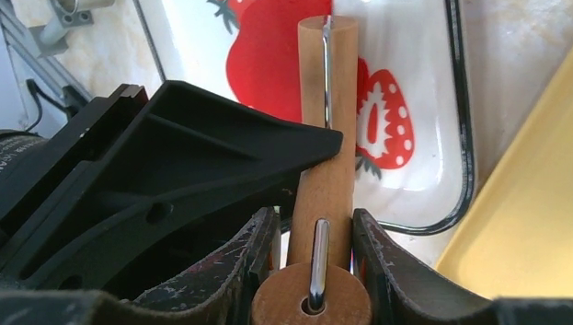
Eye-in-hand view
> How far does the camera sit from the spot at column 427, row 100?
~198 mm
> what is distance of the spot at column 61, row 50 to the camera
~527 mm
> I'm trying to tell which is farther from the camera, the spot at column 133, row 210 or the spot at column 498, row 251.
the spot at column 498, row 251
